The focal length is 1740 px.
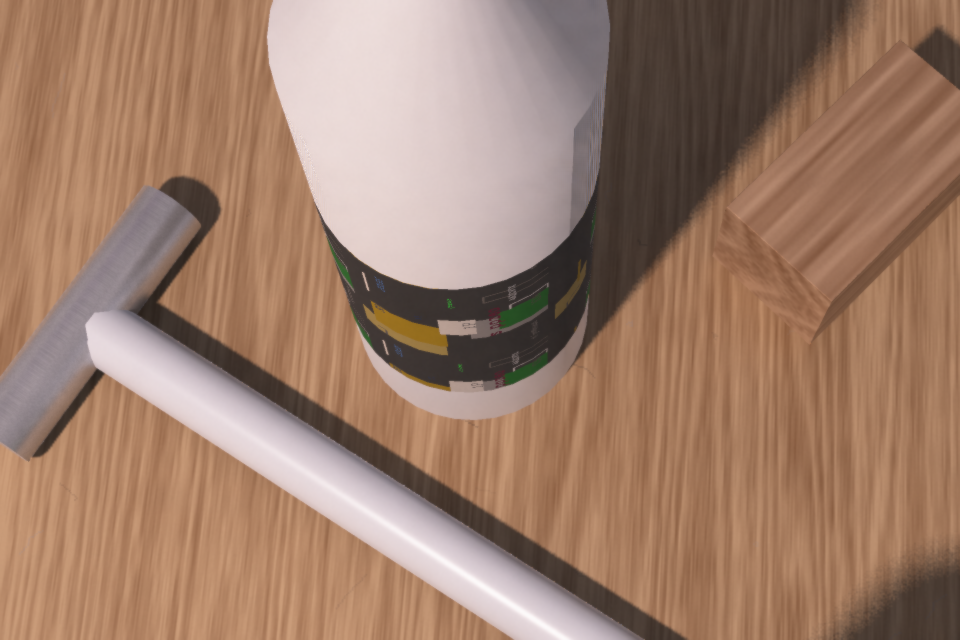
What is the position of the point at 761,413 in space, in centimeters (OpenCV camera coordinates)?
(10.5, 3.5, 65.2)

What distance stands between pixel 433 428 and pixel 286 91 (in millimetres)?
239

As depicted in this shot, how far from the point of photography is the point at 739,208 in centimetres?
62.0

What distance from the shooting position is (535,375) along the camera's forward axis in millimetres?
622

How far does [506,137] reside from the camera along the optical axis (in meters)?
0.426

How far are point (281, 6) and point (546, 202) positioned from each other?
8.7cm

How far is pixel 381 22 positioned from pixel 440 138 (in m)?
0.035

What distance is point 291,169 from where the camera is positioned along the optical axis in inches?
27.10

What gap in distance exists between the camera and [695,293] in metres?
0.667

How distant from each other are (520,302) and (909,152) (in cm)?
17.7

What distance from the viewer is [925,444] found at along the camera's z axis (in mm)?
647

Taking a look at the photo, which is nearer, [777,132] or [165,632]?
[165,632]

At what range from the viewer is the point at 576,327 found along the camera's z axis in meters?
0.620

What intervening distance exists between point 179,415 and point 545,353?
14.0 cm

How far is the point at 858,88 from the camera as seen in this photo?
0.633m

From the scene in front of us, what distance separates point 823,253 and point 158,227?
0.246 m

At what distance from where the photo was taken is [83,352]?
2.116ft

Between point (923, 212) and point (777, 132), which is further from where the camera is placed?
point (777, 132)

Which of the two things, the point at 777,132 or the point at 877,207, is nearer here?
the point at 877,207

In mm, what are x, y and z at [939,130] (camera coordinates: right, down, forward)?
(165, -68, 627)

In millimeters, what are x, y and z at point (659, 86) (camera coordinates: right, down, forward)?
(71, -93, 694)
